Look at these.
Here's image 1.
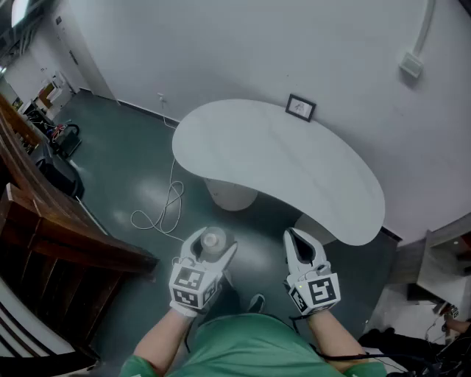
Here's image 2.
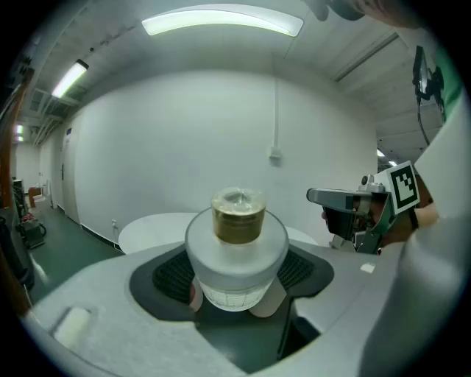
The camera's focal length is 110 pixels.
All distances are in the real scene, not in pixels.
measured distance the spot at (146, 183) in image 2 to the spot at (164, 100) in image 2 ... 33 in
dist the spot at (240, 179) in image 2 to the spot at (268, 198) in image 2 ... 12 in
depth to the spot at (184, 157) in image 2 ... 35 in
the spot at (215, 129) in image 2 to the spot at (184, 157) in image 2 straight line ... 14 in
